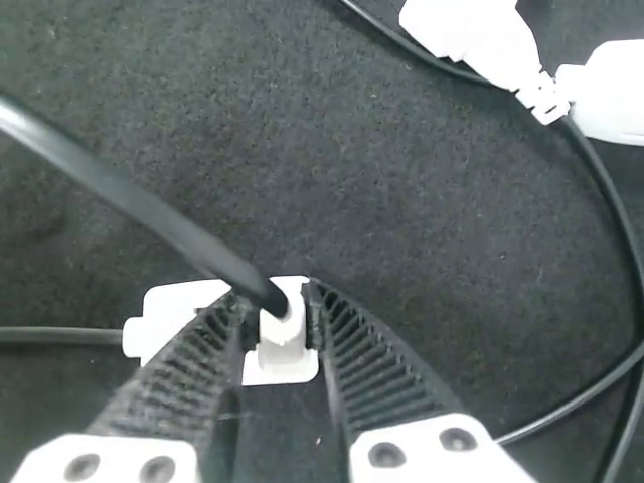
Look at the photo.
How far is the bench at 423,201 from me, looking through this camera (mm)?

146 mm

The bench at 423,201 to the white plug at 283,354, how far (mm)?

65 mm

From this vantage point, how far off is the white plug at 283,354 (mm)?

122 mm

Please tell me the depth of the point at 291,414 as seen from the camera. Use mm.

142 mm

